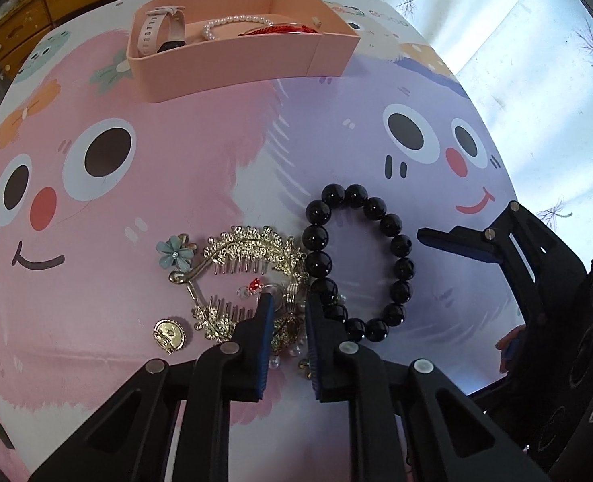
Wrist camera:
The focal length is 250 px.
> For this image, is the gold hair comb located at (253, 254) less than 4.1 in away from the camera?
No
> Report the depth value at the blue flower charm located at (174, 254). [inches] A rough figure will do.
About 5 in
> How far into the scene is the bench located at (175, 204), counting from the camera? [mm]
About 144 mm
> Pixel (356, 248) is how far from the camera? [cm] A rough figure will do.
About 17 cm
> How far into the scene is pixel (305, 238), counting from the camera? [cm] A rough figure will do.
About 15 cm
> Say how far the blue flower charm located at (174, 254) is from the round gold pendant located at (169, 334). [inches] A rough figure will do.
About 2 in
